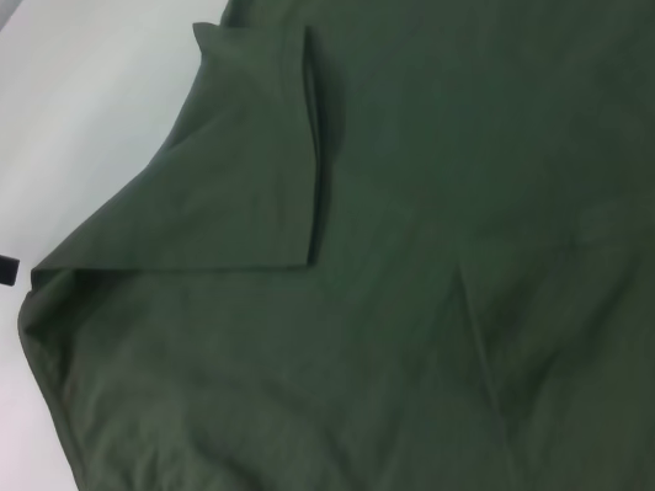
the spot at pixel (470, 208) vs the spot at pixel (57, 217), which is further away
the spot at pixel (57, 217)
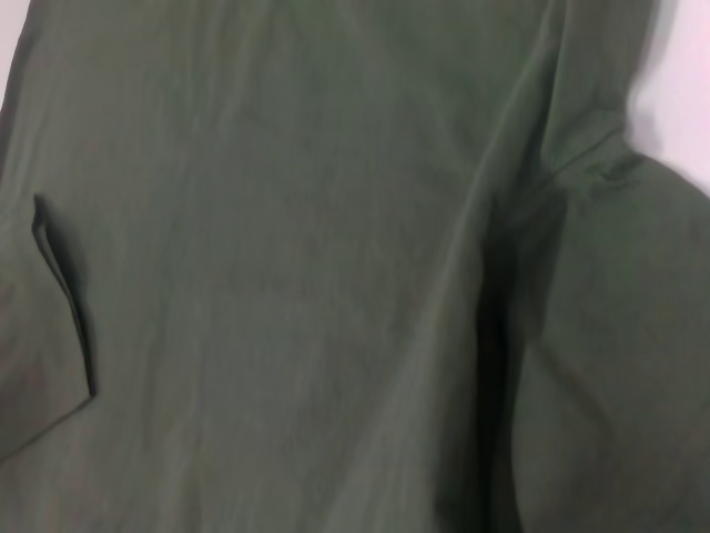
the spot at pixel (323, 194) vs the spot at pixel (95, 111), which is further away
the spot at pixel (95, 111)
